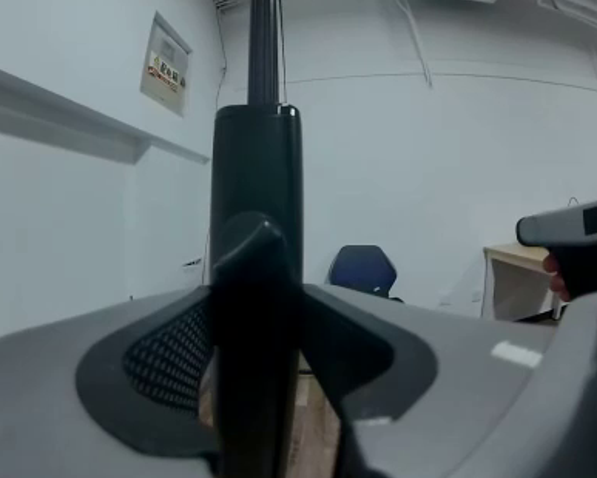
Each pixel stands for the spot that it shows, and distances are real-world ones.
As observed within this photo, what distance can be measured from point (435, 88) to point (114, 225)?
247.8 cm

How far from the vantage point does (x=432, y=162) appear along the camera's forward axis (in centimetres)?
167.0

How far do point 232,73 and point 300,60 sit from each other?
639mm

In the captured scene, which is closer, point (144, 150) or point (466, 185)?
point (144, 150)

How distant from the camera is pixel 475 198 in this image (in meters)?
1.676

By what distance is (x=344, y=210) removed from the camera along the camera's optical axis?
69.99 inches

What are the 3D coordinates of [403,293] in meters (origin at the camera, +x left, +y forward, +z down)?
(-0.813, 1.832, 0.446)

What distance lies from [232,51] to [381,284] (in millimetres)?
2348

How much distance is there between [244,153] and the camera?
8.8cm

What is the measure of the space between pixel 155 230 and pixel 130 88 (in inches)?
31.81

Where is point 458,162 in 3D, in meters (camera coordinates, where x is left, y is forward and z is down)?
(-1.299, 1.649, -0.532)

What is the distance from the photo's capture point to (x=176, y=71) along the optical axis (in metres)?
1.124

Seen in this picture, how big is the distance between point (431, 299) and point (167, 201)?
6.776 feet

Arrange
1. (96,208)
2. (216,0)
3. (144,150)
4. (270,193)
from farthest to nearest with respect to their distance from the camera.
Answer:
(216,0), (144,150), (96,208), (270,193)

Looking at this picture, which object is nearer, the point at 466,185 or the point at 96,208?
the point at 96,208

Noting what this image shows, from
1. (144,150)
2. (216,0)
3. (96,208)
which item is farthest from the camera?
(216,0)

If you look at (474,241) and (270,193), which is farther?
(474,241)

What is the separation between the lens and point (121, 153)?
940 millimetres

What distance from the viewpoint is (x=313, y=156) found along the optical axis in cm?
173.9

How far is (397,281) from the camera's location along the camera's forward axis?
5.976ft

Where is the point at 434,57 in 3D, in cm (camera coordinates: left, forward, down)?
(-126.0, 151.5, -146.1)

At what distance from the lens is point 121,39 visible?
0.610 m

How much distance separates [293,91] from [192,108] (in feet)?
2.832
